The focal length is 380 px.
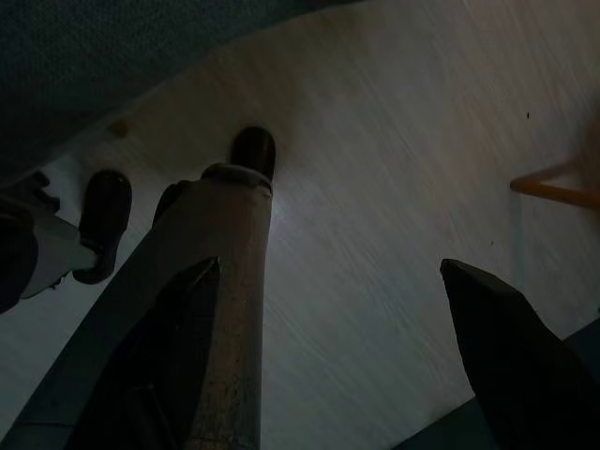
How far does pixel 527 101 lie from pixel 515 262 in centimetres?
28.0

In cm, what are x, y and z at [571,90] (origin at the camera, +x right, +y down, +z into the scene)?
(44.5, -21.4, 62.2)

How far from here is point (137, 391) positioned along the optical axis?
6.7 centimetres

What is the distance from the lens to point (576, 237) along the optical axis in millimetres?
691

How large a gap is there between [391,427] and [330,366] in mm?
204

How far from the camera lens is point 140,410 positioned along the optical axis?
67 mm

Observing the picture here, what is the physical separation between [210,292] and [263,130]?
49.6cm

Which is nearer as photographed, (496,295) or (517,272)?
(496,295)

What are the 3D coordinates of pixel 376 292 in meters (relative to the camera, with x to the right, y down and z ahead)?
(0.135, 0.128, 0.675)

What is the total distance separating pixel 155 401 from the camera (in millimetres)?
68

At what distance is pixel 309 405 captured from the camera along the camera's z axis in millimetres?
727

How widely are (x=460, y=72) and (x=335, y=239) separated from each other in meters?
0.330

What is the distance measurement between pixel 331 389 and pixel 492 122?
555 mm

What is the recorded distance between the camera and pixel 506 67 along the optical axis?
599 mm

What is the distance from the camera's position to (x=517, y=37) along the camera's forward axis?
0.591 meters

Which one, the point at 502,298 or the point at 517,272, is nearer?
the point at 502,298

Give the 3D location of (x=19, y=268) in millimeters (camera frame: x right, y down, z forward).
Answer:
(-228, 39, 306)

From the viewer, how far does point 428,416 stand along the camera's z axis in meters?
0.761

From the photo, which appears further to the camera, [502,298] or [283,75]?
[283,75]

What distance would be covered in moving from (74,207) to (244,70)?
330mm

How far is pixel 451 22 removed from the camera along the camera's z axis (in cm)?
57.3
